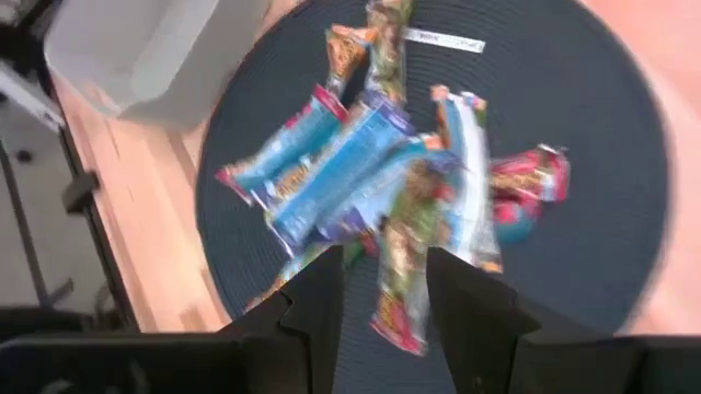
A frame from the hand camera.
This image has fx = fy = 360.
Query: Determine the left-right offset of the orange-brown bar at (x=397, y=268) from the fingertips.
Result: right 20 mm
